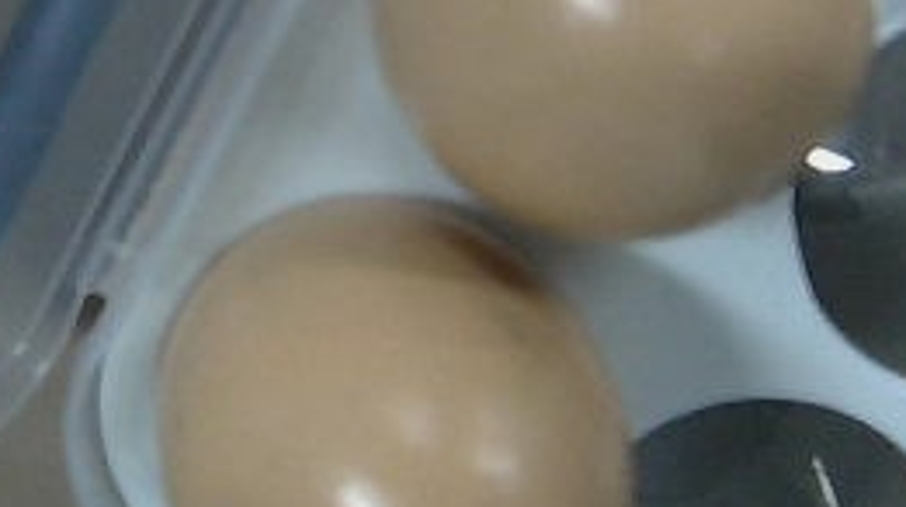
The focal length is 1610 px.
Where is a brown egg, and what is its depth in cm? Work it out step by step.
Position in the image: (400, 477)
Edge pixels: (164, 451), (626, 451)
Size in the image = 626 − 164 = 462 px
Physical size ≈ 4.0 cm
Depth = focal length × physical size ÷ size in the image = 1610 × 4.0 ÷ 462 = 13.9 cm
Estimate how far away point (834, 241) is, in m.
0.170
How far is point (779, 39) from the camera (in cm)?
12.3
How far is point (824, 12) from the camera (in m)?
0.123
